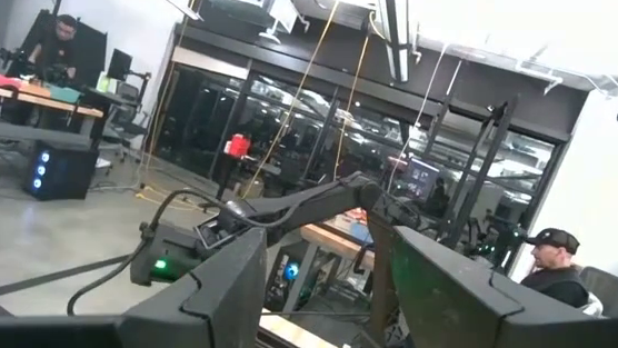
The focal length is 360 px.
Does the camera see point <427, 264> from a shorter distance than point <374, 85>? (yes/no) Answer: Yes
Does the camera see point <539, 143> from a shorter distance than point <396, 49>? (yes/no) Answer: No
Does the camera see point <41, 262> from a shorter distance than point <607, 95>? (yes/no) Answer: Yes
